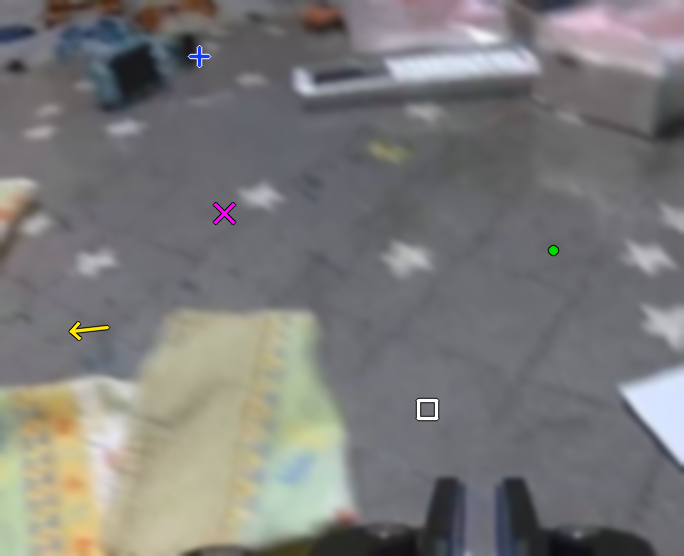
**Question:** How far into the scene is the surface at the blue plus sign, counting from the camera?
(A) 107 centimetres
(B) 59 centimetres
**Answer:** B

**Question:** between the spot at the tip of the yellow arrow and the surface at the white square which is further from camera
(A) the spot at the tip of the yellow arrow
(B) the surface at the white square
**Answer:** A

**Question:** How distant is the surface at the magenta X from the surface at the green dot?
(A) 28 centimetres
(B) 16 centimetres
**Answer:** B

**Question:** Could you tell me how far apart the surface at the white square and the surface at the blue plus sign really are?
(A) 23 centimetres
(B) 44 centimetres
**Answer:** B

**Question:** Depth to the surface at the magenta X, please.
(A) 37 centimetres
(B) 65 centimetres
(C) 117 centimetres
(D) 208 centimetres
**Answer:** A

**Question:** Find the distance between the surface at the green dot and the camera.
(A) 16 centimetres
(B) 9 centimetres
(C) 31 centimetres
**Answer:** C

